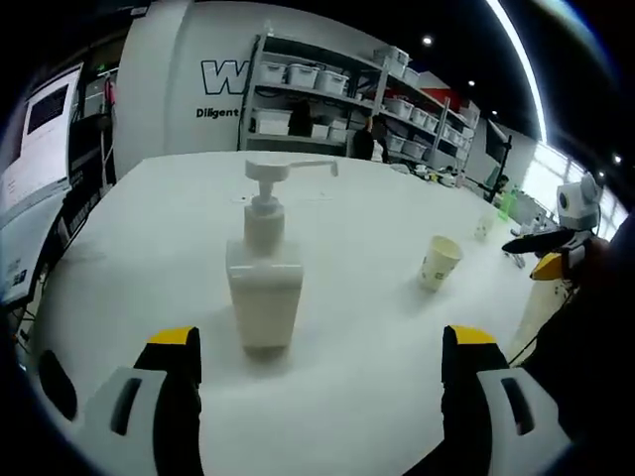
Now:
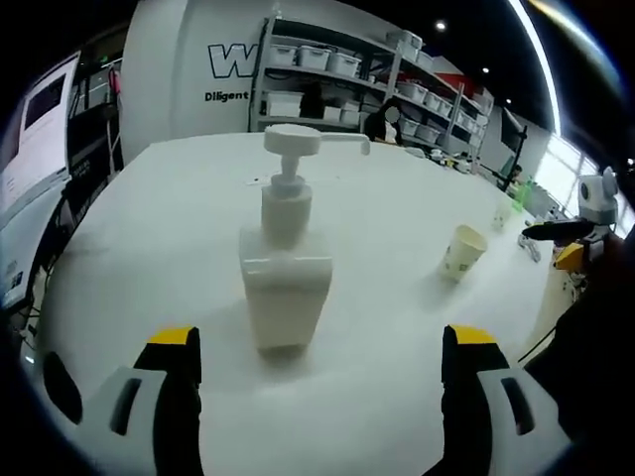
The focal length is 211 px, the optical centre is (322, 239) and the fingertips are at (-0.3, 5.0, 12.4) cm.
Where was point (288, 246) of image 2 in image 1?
[266, 255]
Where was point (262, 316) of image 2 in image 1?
[247, 318]
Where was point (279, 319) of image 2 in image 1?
[261, 318]
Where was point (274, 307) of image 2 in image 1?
[256, 309]
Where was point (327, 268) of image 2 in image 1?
[299, 274]
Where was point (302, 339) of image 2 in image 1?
[282, 339]
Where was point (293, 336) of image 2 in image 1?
[274, 337]
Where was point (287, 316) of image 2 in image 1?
[267, 315]
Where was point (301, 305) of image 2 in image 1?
[279, 307]
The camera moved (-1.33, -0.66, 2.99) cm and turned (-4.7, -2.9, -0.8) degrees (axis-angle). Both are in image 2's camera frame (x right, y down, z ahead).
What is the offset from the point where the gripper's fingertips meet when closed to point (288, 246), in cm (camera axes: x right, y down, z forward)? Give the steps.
In image 1: (266, 255)
Lens distortion: too large to triangulate
Depth ~ 13.2 cm
Right of the camera = (x - centre x) * depth / focal length = (288 - 322) * 13.2 / 211 = -2.1 cm
Down from the camera = (y - centre y) * depth / focal length = (246 - 239) * 13.2 / 211 = 0.4 cm
From the fingertips = (right, down, depth) - fingertips = (-2.1, 0.4, 13.2) - (-0.3, 5.0, 12.4) = (-1.8, -4.6, 0.8) cm
Would closing now pinch that exact spot? no
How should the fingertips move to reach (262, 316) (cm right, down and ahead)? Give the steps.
In image 1: (247, 318)
Lens distortion: too large to triangulate
Depth ~ 14.3 cm
Right of the camera ~ -4.4 cm
Down from the camera ~ 5.7 cm
From the fingertips = (right, down, depth) - fingertips = (-4.4, 5.7, 14.3) - (-0.3, 5.0, 12.4) = (-4.1, 0.7, 1.9) cm
Would closing now pinch that exact spot? no
